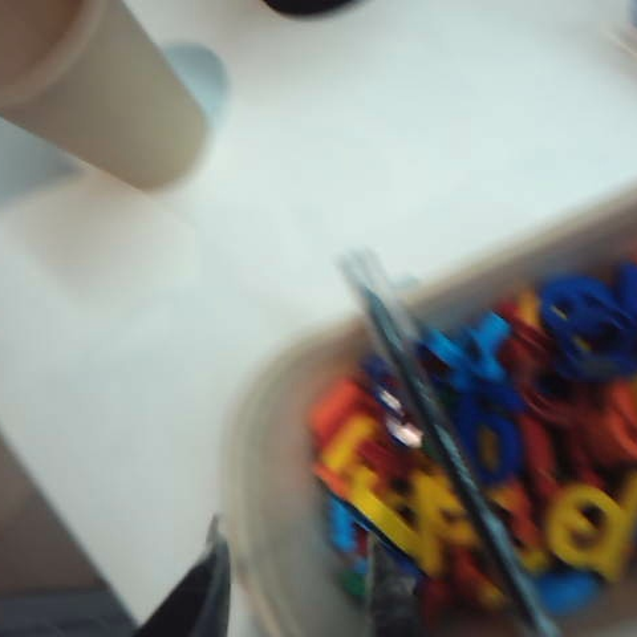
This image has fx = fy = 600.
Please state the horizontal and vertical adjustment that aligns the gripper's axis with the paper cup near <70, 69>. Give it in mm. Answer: 93 mm to the left, 44 mm up.
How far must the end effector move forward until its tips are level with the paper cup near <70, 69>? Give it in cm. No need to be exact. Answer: About 16 cm.
